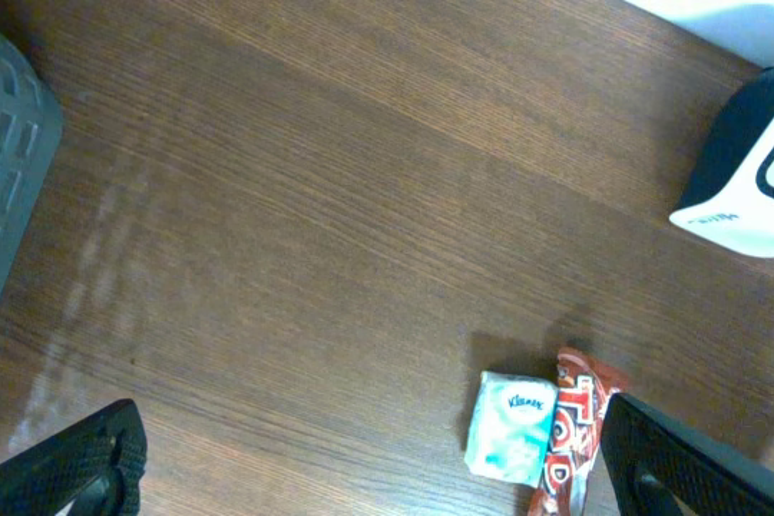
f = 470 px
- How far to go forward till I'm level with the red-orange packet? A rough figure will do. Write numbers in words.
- one hundred ninety-two millimetres
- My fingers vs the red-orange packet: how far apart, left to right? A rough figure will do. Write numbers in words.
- right one hundred fifty-five millimetres
